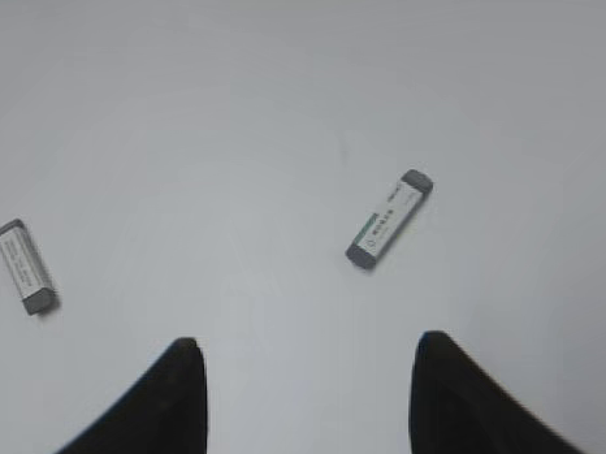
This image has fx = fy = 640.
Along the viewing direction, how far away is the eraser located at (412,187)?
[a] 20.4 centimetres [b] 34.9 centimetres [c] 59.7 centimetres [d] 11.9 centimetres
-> [b] 34.9 centimetres
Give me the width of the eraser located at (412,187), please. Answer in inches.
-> 0.7 inches.
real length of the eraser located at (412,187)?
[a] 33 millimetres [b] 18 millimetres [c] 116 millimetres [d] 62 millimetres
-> [d] 62 millimetres
